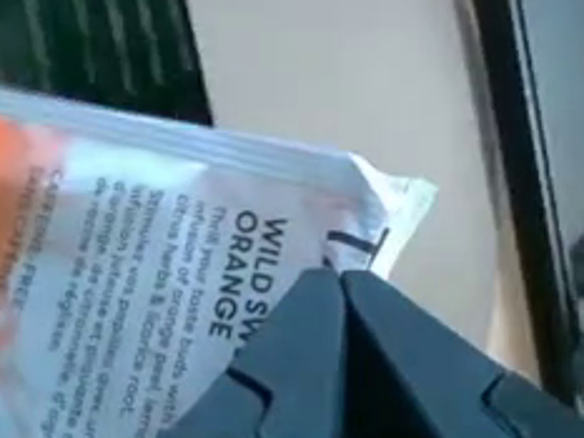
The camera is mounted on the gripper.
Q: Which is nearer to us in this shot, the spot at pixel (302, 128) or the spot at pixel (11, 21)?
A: Closer: the spot at pixel (11, 21)
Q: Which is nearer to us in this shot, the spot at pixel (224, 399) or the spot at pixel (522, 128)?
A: Closer: the spot at pixel (224, 399)
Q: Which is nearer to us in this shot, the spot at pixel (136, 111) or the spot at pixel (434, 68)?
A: Closer: the spot at pixel (136, 111)
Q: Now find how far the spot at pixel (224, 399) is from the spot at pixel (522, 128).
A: It comes to 388 millimeters.
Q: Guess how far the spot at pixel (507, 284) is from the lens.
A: It's roughly 448 millimeters from the lens.
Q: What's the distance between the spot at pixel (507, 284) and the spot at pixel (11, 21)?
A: The distance is about 340 millimeters.
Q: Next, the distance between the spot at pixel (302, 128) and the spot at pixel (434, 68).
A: The distance is about 105 millimeters.
